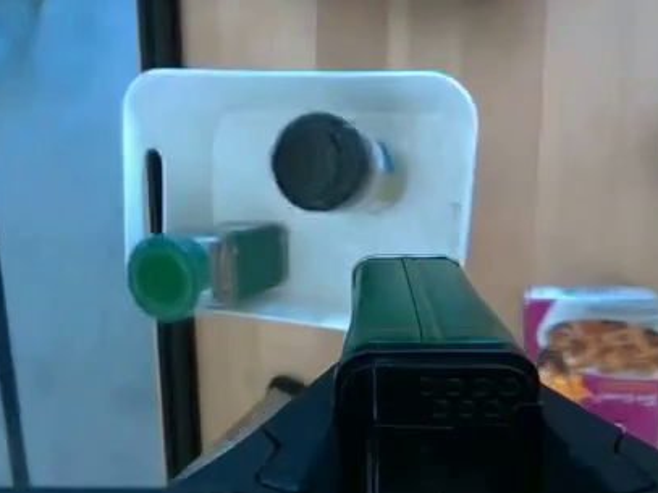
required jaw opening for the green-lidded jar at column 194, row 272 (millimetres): 38
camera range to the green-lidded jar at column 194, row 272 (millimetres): 263
